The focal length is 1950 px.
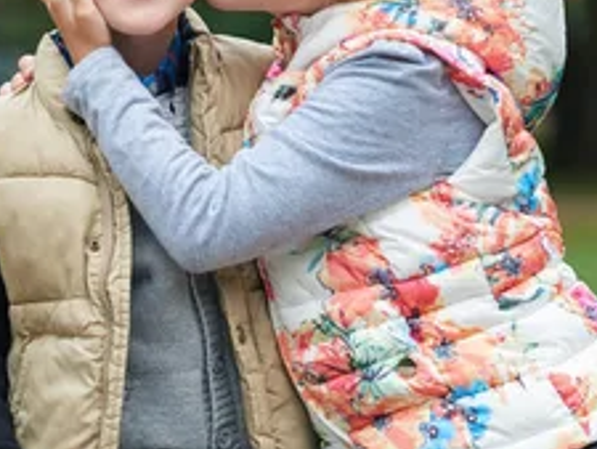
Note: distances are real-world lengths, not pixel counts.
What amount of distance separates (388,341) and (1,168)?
0.60 metres

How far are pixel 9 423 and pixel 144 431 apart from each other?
0.67 ft

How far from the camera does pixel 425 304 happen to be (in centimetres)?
278

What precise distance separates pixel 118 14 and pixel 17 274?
1.33 ft

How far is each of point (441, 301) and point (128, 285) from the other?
447mm

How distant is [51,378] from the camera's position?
2.78 meters

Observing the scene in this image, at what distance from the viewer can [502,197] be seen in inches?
112

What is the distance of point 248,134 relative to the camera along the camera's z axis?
114 inches

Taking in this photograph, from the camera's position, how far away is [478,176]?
2823mm

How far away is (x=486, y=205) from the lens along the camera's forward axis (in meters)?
2.84

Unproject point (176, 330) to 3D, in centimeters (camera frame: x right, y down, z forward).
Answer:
(-18, 16, 290)

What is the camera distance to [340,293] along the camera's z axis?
2.80 metres

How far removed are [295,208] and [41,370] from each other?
0.44 m

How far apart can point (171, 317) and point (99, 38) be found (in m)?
0.42

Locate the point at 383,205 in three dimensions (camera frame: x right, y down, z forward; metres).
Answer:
(0.12, -0.03, 2.81)

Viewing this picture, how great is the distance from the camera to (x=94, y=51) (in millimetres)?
2805

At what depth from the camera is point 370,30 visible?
283 cm

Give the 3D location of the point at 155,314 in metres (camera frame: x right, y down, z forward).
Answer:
(-0.21, 0.13, 2.89)
